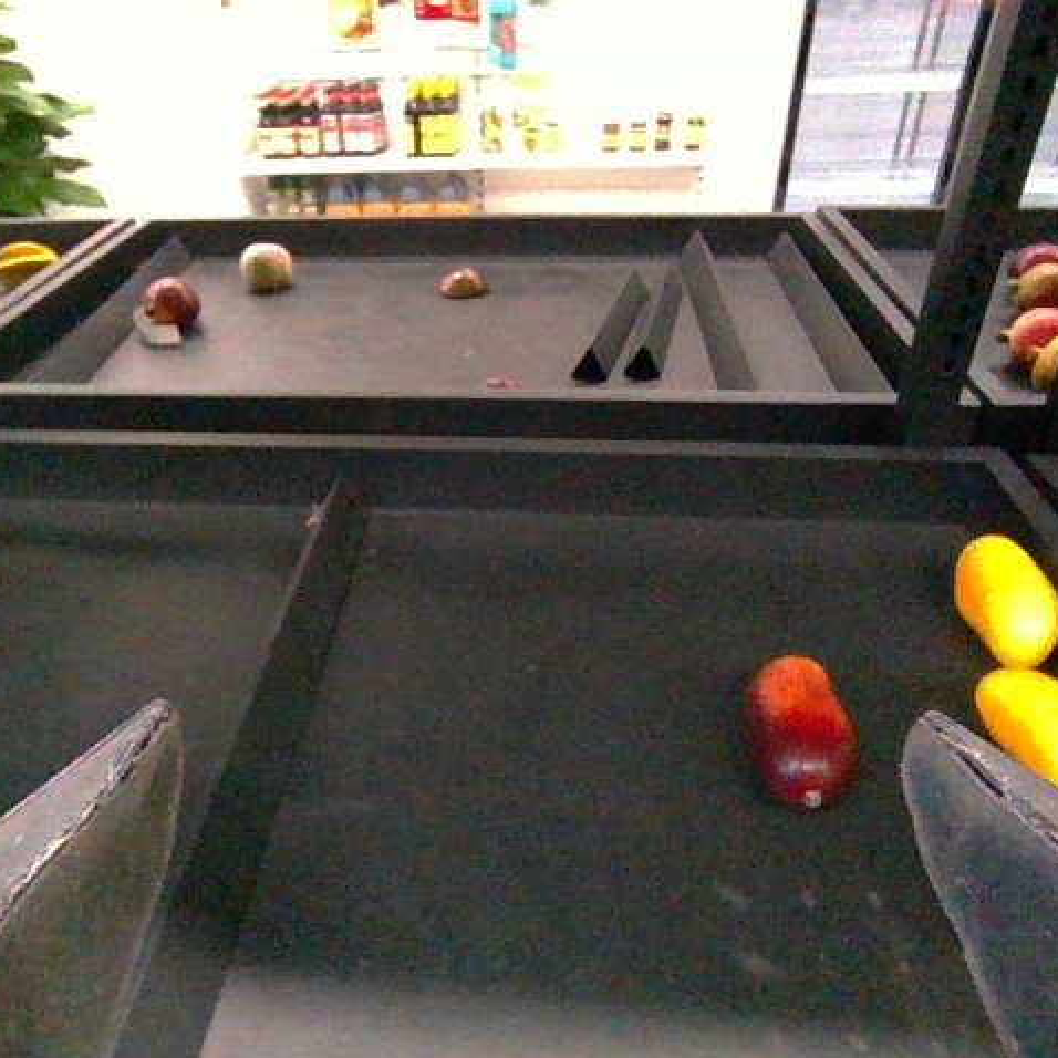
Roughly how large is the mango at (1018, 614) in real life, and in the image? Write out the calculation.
Actual size ≈ 10.6 cm
Edge pixels: (966, 549), (1049, 652)
Size in pixels = √((1049 - 966)² + (652 - 549)²) = 132 px
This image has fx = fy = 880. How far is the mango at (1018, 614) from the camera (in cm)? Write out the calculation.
Distance from the camera = focal length · actual size / size in pixels = 880 · 10.6 / 132 = 70.7 cm
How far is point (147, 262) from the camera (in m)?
1.503
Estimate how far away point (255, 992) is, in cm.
49.6
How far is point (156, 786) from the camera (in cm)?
9.0
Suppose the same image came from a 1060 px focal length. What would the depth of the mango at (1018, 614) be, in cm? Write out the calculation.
Distance from the camera = focal length · actual size / size in pixels = 1060 · 10.6 / 132 = 85.1 cm
